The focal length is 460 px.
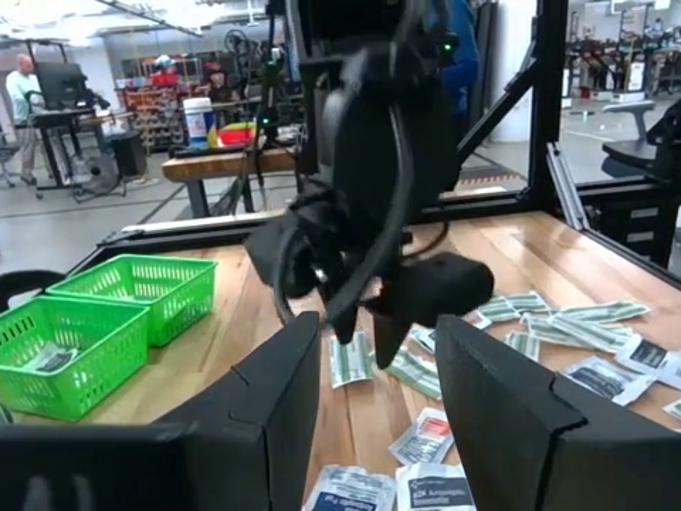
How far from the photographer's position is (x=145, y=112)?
15.300ft

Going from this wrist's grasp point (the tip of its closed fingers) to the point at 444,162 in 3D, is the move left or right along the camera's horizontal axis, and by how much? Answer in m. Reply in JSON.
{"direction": "right", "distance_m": 0.039}

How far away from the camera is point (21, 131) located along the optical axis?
4778mm

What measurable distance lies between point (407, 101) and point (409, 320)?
5.05 inches

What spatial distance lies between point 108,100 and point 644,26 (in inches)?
202.30

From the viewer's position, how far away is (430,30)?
0.257 metres

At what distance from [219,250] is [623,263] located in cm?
57.8

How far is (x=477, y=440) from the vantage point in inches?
3.25

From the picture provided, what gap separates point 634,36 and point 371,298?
5.112 m

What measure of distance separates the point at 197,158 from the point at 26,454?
1.937 meters

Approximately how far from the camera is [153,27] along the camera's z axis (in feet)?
14.427

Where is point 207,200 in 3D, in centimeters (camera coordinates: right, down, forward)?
(-60.7, -24.9, 211.5)

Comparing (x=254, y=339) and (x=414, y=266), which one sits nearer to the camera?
(x=414, y=266)

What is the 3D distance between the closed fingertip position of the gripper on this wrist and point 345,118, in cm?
12.9

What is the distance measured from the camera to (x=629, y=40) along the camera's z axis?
4.176m

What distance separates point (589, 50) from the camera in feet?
13.995

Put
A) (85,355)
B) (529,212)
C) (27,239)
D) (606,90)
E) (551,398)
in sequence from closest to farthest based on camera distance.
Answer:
(551,398), (85,355), (529,212), (27,239), (606,90)

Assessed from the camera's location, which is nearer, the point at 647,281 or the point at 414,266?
the point at 414,266

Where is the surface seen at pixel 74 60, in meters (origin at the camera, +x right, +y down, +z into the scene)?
(-2.596, -1.902, 4.492)

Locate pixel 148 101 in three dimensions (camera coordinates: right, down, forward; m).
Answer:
(-1.926, -1.541, 4.621)

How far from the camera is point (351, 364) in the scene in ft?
1.370

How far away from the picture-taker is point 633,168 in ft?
8.119

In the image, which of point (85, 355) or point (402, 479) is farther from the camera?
point (85, 355)

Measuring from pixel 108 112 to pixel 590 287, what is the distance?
5120 mm

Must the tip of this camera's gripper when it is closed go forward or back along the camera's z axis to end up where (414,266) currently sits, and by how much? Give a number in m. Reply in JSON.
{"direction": "forward", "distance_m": 0.174}

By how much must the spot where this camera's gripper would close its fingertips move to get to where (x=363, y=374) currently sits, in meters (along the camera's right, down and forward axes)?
(0.009, 0.083, 0.292)

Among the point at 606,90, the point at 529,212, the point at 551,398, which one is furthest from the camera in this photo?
the point at 606,90
